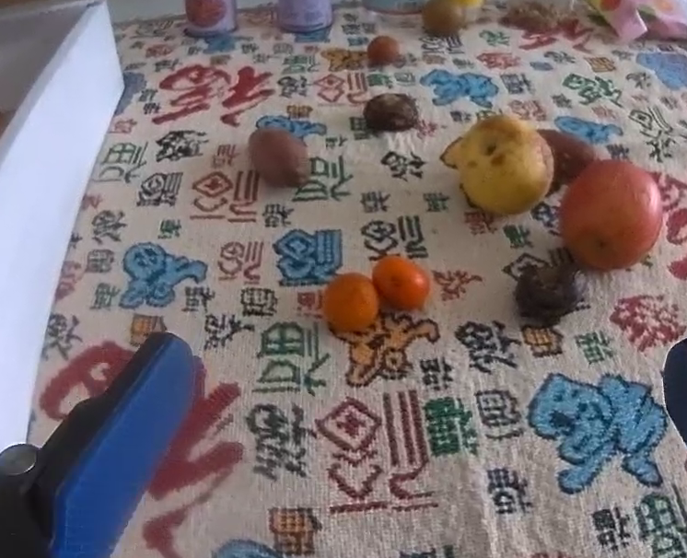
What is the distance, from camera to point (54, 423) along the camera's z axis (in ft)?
0.92

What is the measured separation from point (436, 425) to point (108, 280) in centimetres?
22.4

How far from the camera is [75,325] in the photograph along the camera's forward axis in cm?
32.8

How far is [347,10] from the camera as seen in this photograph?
655mm

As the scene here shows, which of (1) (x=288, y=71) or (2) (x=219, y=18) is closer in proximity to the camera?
(1) (x=288, y=71)

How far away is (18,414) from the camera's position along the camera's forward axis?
0.885ft

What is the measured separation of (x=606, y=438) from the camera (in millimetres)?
258

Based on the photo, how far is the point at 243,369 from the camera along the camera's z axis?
1.004 ft

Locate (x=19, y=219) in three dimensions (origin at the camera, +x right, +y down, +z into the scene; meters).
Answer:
(-0.194, -0.026, 0.299)

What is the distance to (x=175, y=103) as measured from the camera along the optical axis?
50.4 cm

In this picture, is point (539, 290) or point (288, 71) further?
point (288, 71)

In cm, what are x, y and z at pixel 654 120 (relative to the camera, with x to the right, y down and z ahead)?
(29.0, -14.2, 45.9)

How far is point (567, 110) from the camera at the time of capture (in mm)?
474

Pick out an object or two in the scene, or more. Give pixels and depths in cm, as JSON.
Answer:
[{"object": "red apple", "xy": [610, 214], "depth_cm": 29.9}, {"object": "yellow pear", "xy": [506, 165], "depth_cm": 34.1}, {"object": "brown oval fruit", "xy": [280, 155], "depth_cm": 38.9}, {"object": "dark wrinkled fruit", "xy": [546, 293], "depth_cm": 29.7}, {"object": "patterned cloth", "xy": [433, 426], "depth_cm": 27.5}]

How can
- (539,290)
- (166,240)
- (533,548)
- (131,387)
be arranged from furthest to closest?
(166,240) > (539,290) > (533,548) > (131,387)

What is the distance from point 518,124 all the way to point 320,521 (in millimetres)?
265

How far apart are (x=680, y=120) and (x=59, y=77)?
0.54 metres

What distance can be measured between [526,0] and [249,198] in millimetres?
439
